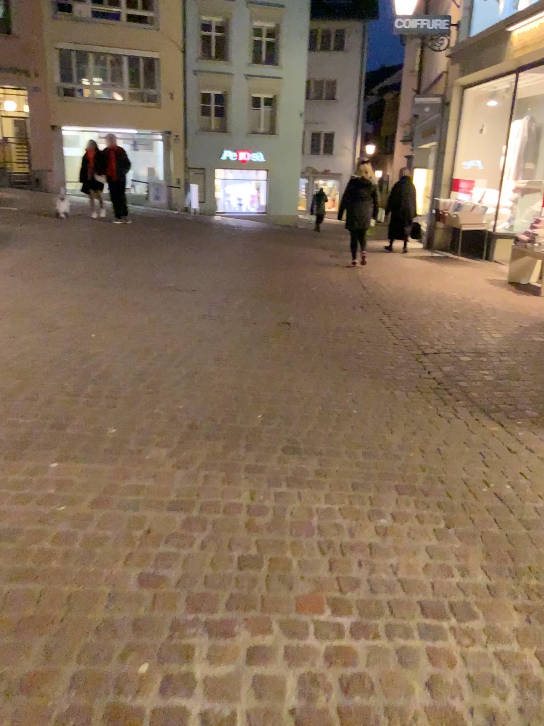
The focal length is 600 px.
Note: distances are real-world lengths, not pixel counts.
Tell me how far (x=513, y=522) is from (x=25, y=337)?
3.25m

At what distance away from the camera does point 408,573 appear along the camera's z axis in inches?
81.1

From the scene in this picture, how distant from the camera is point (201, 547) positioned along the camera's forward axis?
212cm

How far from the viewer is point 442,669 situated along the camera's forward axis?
165cm

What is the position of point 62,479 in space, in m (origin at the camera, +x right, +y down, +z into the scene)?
(-0.86, 0.51, 2.49)

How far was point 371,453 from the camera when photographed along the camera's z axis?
9.68 ft

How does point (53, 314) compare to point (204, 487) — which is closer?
point (204, 487)

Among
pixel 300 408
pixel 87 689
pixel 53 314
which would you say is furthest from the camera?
pixel 53 314

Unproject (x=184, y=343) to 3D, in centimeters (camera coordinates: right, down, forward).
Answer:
(-63, -9, 438)

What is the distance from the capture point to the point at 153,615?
5.86 feet

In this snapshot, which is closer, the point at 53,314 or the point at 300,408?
the point at 300,408

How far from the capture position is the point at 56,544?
2070mm

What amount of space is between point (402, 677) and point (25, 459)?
5.91 ft

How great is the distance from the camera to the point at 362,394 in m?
3.76

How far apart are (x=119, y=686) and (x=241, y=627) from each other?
38 centimetres

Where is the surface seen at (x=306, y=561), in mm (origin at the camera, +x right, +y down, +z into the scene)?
(121, 712, 2082)

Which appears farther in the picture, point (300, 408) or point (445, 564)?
point (300, 408)

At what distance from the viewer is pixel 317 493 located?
8.30 ft

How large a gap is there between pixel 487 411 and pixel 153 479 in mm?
2122

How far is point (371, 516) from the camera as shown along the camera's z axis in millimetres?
2395

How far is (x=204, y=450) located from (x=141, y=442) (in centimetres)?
31

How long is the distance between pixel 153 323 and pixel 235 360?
93cm

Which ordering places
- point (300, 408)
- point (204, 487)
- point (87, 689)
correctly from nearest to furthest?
point (87, 689)
point (204, 487)
point (300, 408)
